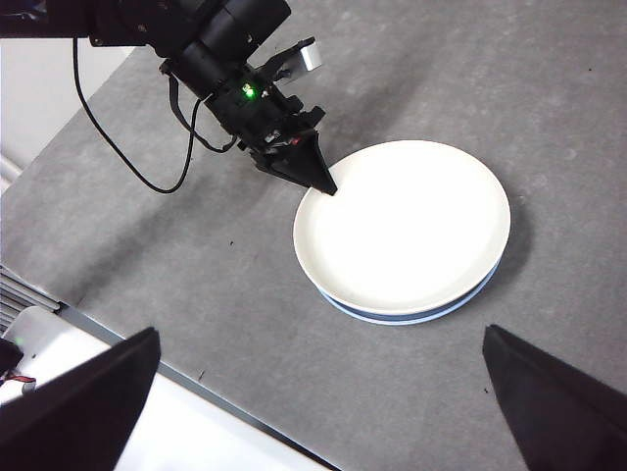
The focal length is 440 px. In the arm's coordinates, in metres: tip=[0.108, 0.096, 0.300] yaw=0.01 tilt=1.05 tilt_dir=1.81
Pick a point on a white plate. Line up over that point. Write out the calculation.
White plate: pixel (403, 223)
Going straight down, the gripper lands: below the picture
Offset right in the picture ≈ -0.008 m
Offset up in the picture ≈ 0.228 m
Picture right, in the arm's axes = (cos(yaw), sin(yaw)) = (cos(0.01), sin(0.01)) = (1.000, 0.010)
Picture up, in the arm's axes = (-sin(yaw), cos(yaw)) = (-0.010, 1.000)
Move = offset right · picture right + offset up · picture up = -0.008 · (1.000, 0.010) + 0.228 · (-0.010, 1.000) = (-0.010, 0.228) m
New position = tip + move = (0.108, 0.096) + (-0.010, 0.228) = (0.098, 0.324) m
Length of the move = √((-0.010)² + 0.228²) = 0.228 m
Lined up before the move (within 0.02 m)? 0.228 ≥ 0.02, so no
